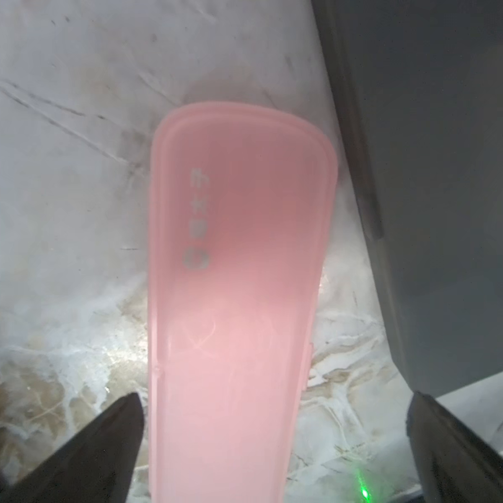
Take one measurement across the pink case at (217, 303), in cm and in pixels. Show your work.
Real size ~ 7.8 cm
Endpoints: (150, 301), (315, 307)
Apparent size = sqrt((315 - 150)**2 + (307 - 301)**2) = 165 px
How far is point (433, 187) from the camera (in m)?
0.115
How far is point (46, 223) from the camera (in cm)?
12.3
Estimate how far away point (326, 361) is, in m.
0.163
